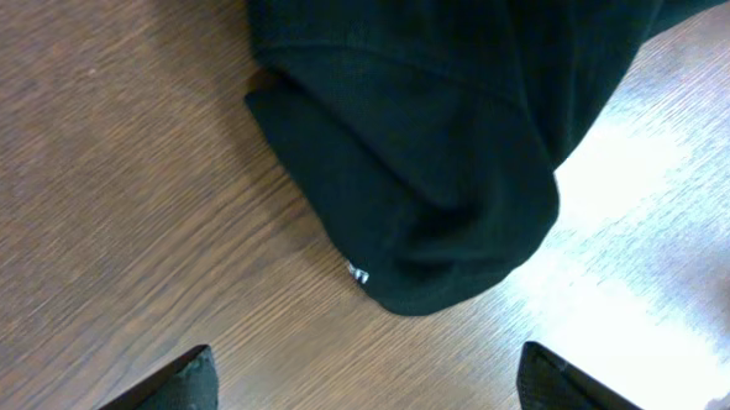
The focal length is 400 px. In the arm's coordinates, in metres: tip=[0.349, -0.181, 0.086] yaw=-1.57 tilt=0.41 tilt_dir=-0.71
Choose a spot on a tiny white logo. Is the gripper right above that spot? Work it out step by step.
Tiny white logo: at (362, 277)
Spot straight below the gripper: (312, 263)
Offset right in the image ≈ 0.018 m
Offset up in the image ≈ -0.001 m
Image right, in the arm's axes = (cos(yaw), sin(yaw)) = (cos(-1.57), sin(-1.57)) = (0.001, -1.000)
Image up, in the arm's axes = (-sin(yaw), cos(yaw)) = (1.000, 0.001)
Move = offset right × image right + offset up × image up = 0.018 × (0.001, -1.000) + (-0.001) × (1.000, 0.001) = (-0.001, -0.018) m
Target = tip + move = (0.349, -0.181) + (-0.001, -0.018) = (0.348, -0.199) m
Length of the move = √((-0.001)² + (-0.018)²) = 0.018 m
Lined up (within 0.02 m)? 0.018 < 0.02, so yes
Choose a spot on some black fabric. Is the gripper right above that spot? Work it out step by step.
Black fabric: at (425, 115)
Spot straight below the gripper: (312, 263)
Offset right in the image ≈ 0.040 m
Offset up in the image ≈ 0.066 m
Image right, in the arm's axes = (cos(yaw), sin(yaw)) = (cos(-1.57), sin(-1.57)) = (0.001, -1.000)
Image up, in the arm's axes = (-sin(yaw), cos(yaw)) = (1.000, 0.001)
Move = offset right × image right + offset up × image up = 0.040 × (0.001, -1.000) + 0.066 × (1.000, 0.001) = (0.066, -0.040) m
Target = tip + move = (0.349, -0.181) + (0.066, -0.040) = (0.415, -0.221) m
Length of the move = √(0.066² + (-0.040)²) = 0.077 m
Lined up (within 0.02 m)? 0.077 ≥ 0.02, so no
